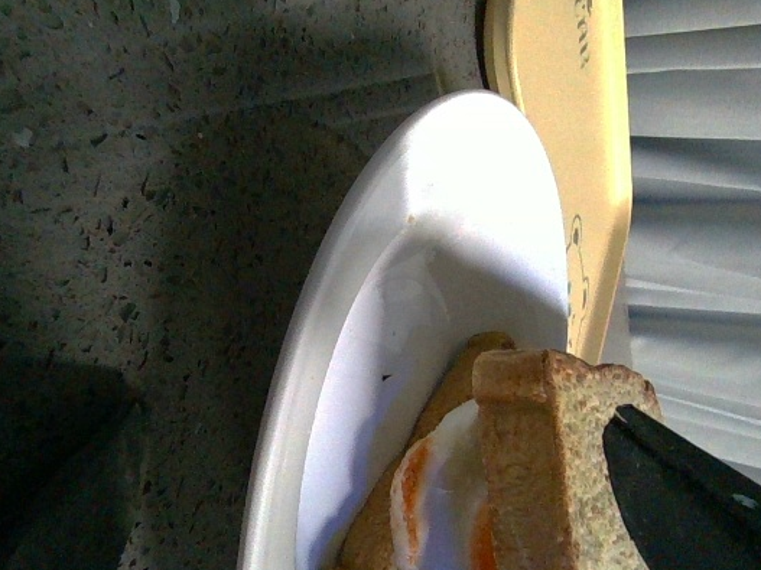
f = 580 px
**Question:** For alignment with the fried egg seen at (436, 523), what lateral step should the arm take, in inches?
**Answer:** Right: 0.9 inches.

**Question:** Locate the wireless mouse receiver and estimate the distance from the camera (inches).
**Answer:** Not in frame.

